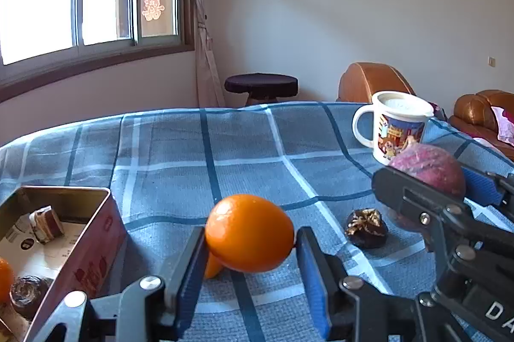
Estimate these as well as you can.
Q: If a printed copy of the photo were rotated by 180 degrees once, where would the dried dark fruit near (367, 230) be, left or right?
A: left
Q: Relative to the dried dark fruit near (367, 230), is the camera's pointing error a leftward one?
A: yes
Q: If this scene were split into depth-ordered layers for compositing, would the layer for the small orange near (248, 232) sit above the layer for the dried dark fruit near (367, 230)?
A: yes
